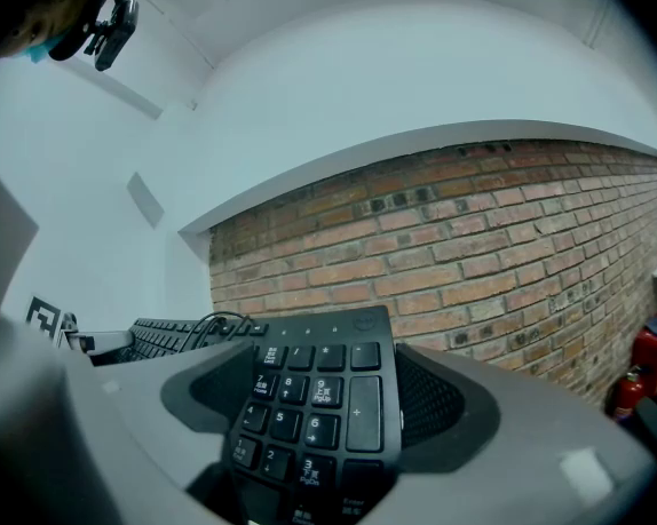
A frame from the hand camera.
- the keyboard at pixel (311, 387) depth from viewpoint: 8 cm
- point (318, 389) depth from viewpoint: 7 cm
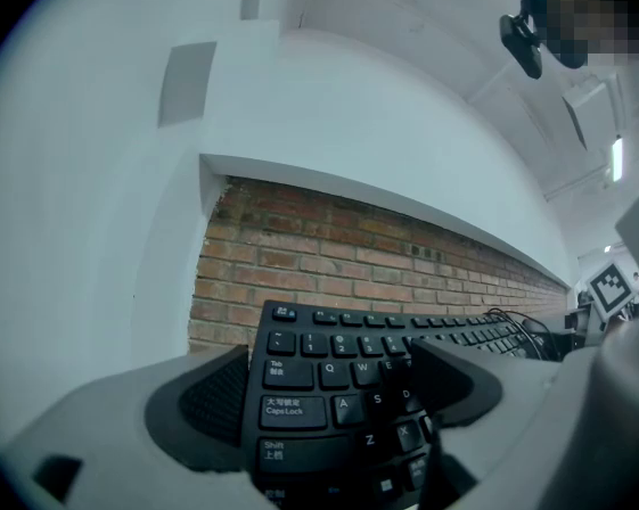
- the keyboard at pixel (335, 372) depth from viewpoint: 8 cm
- point (407, 190) depth from viewpoint: 47 cm
